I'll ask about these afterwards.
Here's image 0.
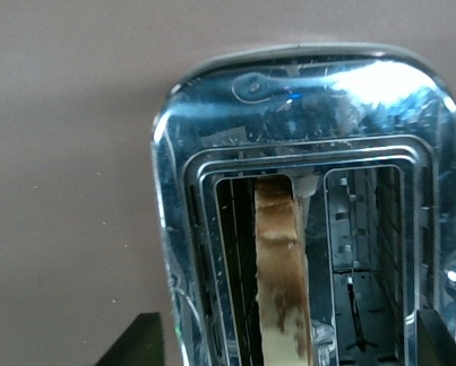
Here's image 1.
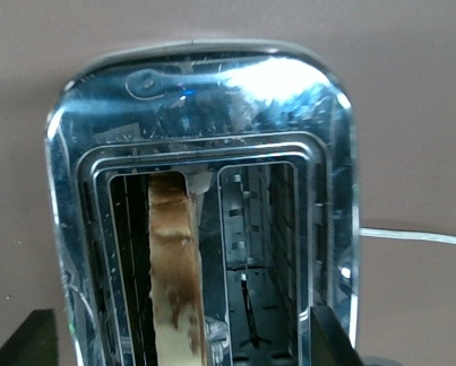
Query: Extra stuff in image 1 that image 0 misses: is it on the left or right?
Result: Right.
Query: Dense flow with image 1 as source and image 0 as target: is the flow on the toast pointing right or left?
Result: Right.
